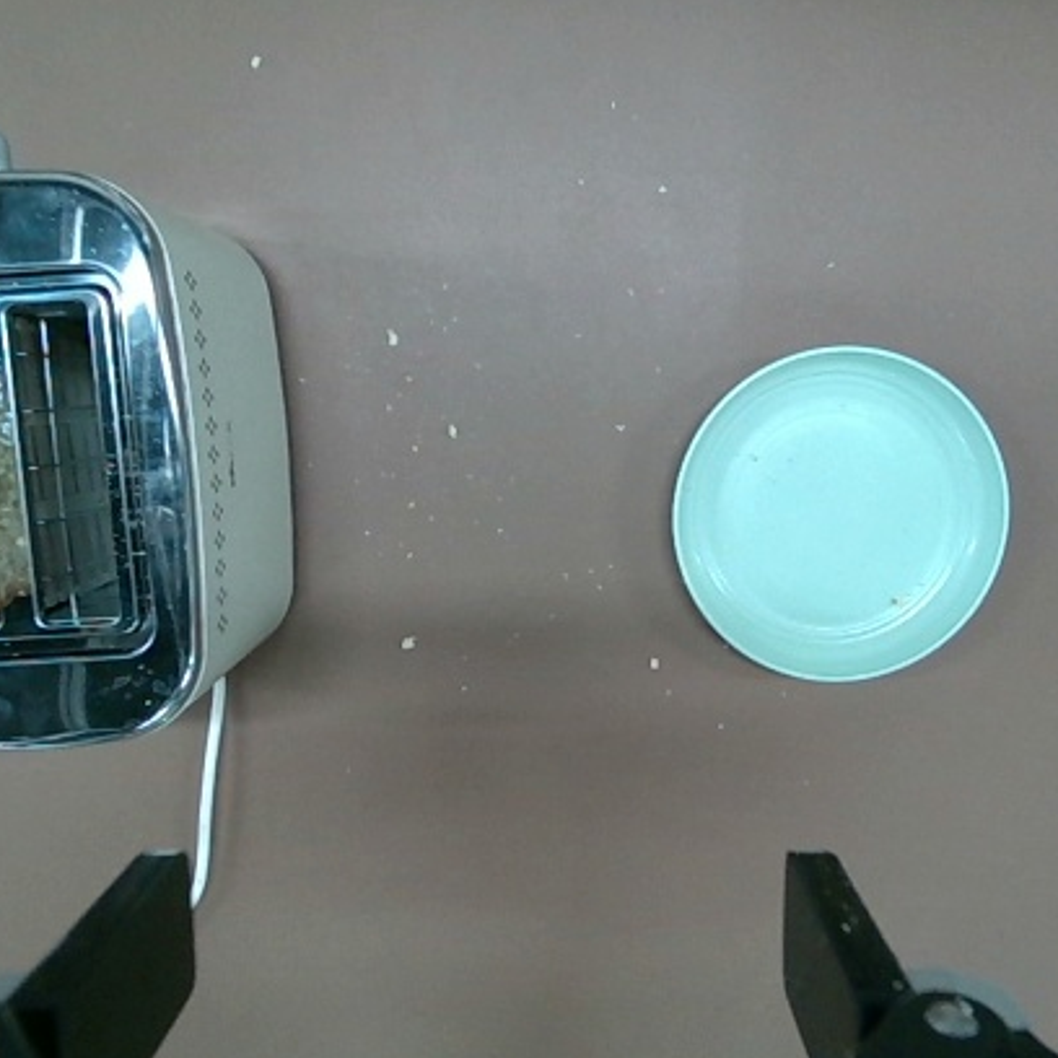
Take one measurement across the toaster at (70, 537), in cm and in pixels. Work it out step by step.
Physical size ≈ 24.2 cm
Edge pixels: (23, 172), (97, 740)
Size in the image = √((97 − 23)² + (740 − 172)²) = 573 px
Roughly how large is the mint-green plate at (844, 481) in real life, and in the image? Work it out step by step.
Physical size ≈ 19.7 cm
Edge pixels: (672, 513), (1007, 513)
Size in the image = 1007 − 672 = 335 px
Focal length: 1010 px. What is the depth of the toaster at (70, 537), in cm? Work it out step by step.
Depth = focal length × physical size ÷ size in the image = 1010 × 24.2 ÷ 573 = 42.7 cm
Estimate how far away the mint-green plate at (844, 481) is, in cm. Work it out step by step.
Depth = focal length × physical size ÷ size in the image = 1010 × 19.7 ÷ 335 = 59.4 cm
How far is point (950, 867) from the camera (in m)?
0.63
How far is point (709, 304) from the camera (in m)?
0.60
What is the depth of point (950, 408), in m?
0.59
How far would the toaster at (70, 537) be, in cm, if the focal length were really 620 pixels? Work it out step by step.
Depth = focal length × physical size ÷ size in the image = 620 × 24.2 ÷ 573 = 26.2 cm
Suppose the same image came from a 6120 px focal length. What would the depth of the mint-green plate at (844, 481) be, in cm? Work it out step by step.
Depth = focal length × physical size ÷ size in the image = 6120 × 19.7 ÷ 335 = 359.9 cm
